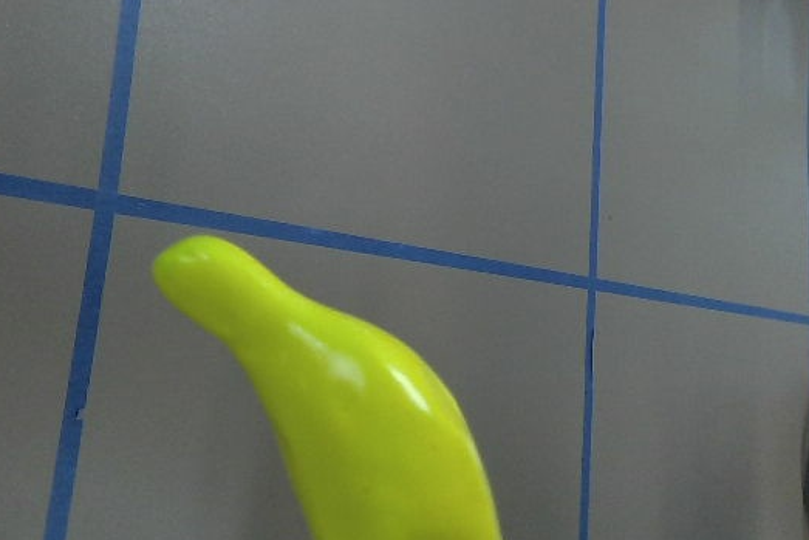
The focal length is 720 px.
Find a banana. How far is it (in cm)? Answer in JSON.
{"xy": [384, 468], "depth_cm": 13.6}
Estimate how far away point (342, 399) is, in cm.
14.1
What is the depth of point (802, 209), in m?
0.798
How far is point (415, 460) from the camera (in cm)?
13.6
